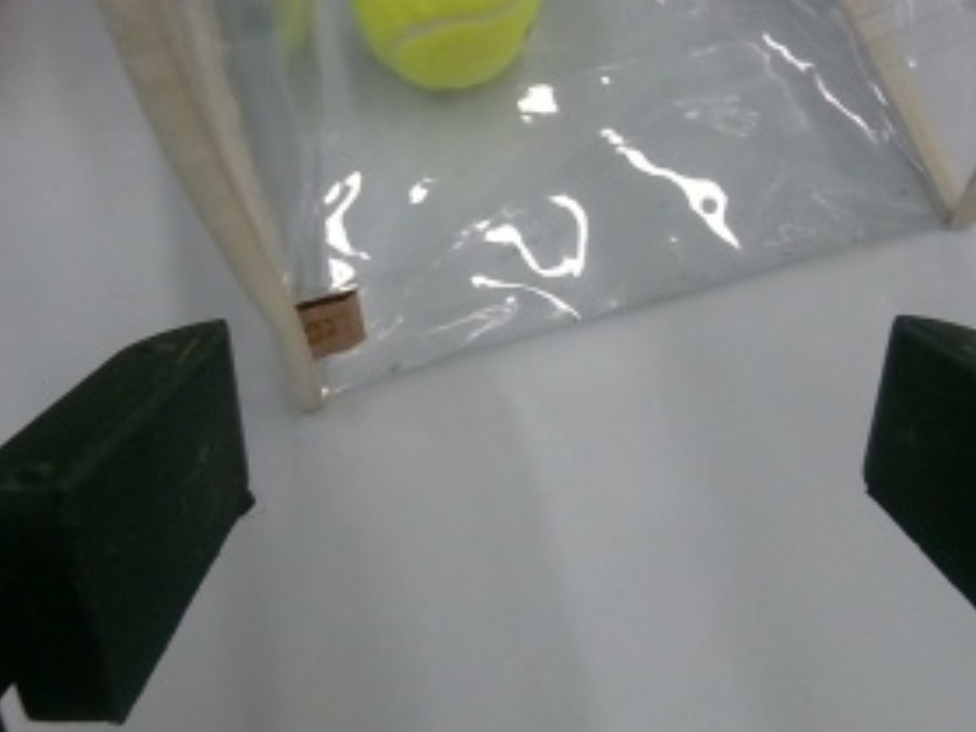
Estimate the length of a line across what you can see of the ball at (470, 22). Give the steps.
Real size ≈ 5.9 cm
Edge pixels: (358, 22), (533, 22)
Size in the image = 533 - 358 = 175 px
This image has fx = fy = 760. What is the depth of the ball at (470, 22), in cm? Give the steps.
Depth = focal length * real size / size in the image = 760 * 5.9 / 175 = 25.6 cm
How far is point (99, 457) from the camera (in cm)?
6.8
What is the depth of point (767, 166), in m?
0.283
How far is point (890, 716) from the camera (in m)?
0.223
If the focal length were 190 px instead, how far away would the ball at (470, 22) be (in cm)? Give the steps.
Depth = focal length * real size / size in the image = 190 * 5.9 / 175 = 6.4 cm
